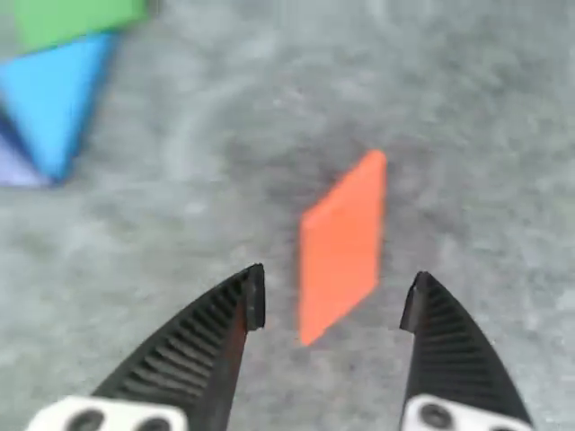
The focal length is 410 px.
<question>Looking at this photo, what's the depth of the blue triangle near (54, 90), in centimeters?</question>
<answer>Estimated at 12.2 centimeters.</answer>
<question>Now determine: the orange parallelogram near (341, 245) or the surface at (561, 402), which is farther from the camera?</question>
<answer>The surface at (561, 402) is more distant.</answer>
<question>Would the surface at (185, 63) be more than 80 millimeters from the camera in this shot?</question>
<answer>Yes.</answer>
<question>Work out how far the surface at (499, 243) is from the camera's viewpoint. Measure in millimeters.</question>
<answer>Approximately 156 millimeters.</answer>
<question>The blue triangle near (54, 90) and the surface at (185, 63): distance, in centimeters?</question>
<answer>approx 3.9 centimeters</answer>
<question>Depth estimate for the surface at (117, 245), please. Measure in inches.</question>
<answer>About 5.7 inches from the camera.</answer>
